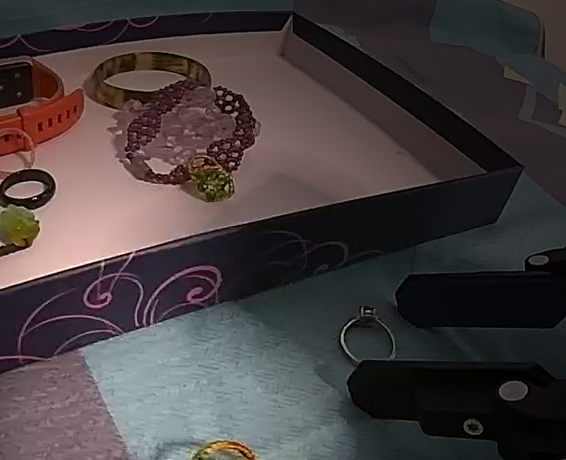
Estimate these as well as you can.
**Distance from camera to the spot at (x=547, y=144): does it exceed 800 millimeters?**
No.

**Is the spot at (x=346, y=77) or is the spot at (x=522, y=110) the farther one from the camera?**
The spot at (x=522, y=110).

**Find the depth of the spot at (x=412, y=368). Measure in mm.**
~132 millimeters.

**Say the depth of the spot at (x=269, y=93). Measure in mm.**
~292 millimeters.

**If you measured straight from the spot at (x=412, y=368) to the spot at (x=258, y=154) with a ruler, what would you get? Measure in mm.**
~132 millimeters.

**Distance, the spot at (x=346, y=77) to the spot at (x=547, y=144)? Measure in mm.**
~145 millimeters.

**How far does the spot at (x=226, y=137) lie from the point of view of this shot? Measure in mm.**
~221 millimeters.

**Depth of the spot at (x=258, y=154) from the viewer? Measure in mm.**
~238 millimeters.

